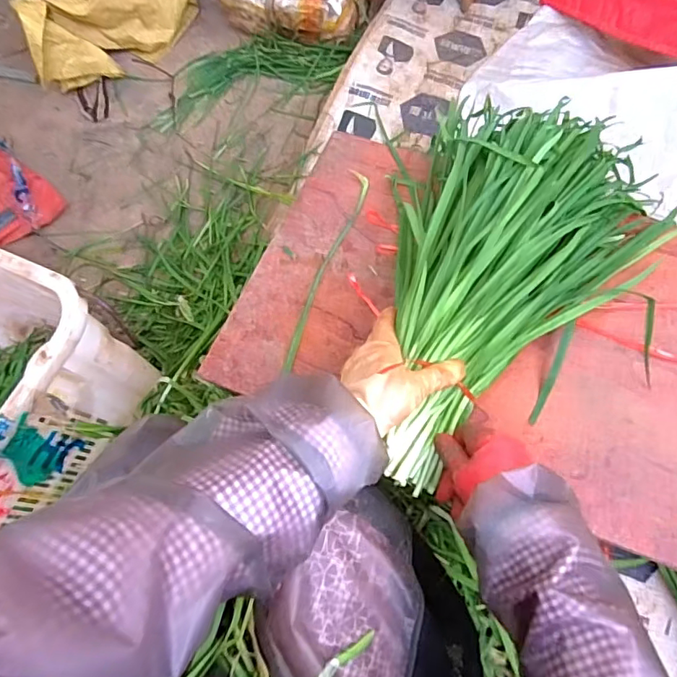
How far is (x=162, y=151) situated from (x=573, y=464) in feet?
3.873

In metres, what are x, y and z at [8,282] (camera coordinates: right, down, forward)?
(-0.615, -0.107, 0.988)

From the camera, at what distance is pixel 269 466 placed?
36.6cm

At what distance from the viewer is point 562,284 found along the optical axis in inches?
20.38

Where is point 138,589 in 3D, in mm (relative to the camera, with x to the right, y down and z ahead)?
(-104, 130, 283)

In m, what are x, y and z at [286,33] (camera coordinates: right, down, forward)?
(-0.136, -0.806, 1.301)

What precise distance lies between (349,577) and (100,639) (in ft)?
0.699

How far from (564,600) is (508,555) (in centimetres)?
4.9

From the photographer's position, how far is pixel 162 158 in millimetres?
1265

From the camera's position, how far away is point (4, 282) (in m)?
0.981

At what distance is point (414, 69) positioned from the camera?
1191mm

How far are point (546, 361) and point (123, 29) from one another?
144.0 cm

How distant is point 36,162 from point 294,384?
3.965ft

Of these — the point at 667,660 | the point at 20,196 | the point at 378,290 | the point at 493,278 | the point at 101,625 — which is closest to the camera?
the point at 101,625

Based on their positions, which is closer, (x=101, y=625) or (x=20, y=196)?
(x=101, y=625)

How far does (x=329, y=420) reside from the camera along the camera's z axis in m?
0.390

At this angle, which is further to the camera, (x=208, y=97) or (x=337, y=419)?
(x=208, y=97)

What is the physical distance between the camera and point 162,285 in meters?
1.094

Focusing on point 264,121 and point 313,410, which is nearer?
point 313,410

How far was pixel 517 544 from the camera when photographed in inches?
15.10

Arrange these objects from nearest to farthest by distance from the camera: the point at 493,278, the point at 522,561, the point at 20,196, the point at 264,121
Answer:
the point at 522,561
the point at 493,278
the point at 20,196
the point at 264,121

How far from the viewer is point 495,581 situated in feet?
1.286

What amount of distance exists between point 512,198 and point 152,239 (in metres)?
0.902
